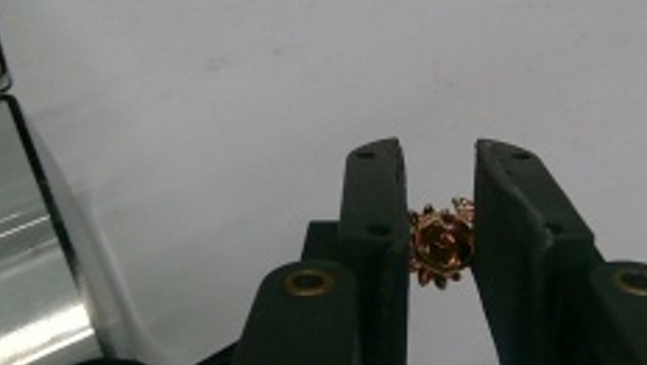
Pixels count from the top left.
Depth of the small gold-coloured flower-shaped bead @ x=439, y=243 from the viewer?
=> 4.0 in.
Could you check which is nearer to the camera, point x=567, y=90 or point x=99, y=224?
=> Point x=99, y=224.
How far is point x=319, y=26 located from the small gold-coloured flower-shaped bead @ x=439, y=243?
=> 5.3 in.
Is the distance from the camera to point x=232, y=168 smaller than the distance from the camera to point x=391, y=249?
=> No.
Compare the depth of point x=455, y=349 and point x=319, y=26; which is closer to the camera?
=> Point x=455, y=349.
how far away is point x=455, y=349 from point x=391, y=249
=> 3.9 in.
